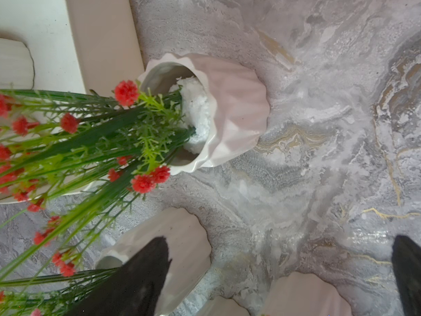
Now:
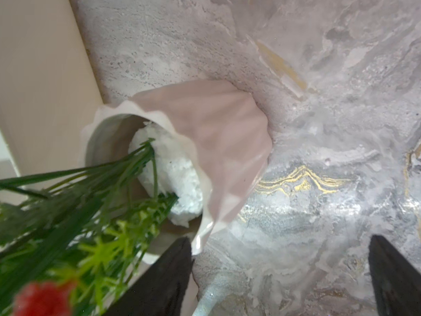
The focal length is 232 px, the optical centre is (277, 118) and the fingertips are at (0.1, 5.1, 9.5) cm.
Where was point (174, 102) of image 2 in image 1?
[197, 57]
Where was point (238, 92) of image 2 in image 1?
[244, 67]
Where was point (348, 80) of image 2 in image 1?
[324, 52]
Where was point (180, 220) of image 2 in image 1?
[196, 149]
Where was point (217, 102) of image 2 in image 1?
[228, 65]
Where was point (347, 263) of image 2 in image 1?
[334, 212]
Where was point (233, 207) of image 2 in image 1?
[234, 135]
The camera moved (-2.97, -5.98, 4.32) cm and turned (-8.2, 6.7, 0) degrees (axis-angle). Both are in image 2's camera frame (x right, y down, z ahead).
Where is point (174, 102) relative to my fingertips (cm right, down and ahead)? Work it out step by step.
Match in image 1: (197, 57)
Lens distortion: small
Without the rotation = (197, 57) rotated by (8.2, -6.7, 0) degrees = (160, 16)
Parallax in y = 16 - 102 = -86 px
Pixels from centre = 16 - 118 = -102 px
Depth = (focal length * move down - pixels from centre * move ahead) / parallax = (232 * (-5.98) - (-102) * 4.32) / (-86) = (-1387.36 - (-440.64)) / (-86) = -946.72 / (-86) = 11.0 cm
Right of the camera = (x - centre x) * depth / focal length = (174 - 277) * 11.0 / 232 = -4.9 cm
Down from the camera = (y - centre y) * depth / focal length = (102 - 118) * 11.0 / 232 = -0.8 cm
From the fingertips = (right, down, depth) - fingertips = (-4.9, -0.8, 11.0) - (0.1, 5.1, 9.5) = (-5.0, -5.9, 1.5) cm
Between the fingers? no
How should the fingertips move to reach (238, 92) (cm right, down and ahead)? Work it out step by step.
Match in image 1: (244, 67)
Lens distortion: small
Without the rotation = (244, 67) rotated by (8.2, -6.7, 0) degrees = (214, 29)
Parallax in y = 29 - 92 = -63 px
Pixels from centre = 29 - 118 = -89 px
Depth = (focal length * move down - pixels from centre * move ahead) / parallax = (232 * (-5.98) - (-89) * 4.32) / (-63) = (-1387.36 - (-384.48)) / (-63) = -1002.88 / (-63) = 15.9 cm
Right of the camera = (x - centre x) * depth / focal length = (238 - 277) * 15.9 / 232 = -2.7 cm
Down from the camera = (y - centre y) * depth / focal length = (92 - 118) * 15.9 / 232 = -1.8 cm
From the fingertips = (right, down, depth) - fingertips = (-2.7, -1.8, 15.9) - (0.1, 5.1, 9.5) = (-2.8, -6.9, 6.4) cm
Between the fingers? no
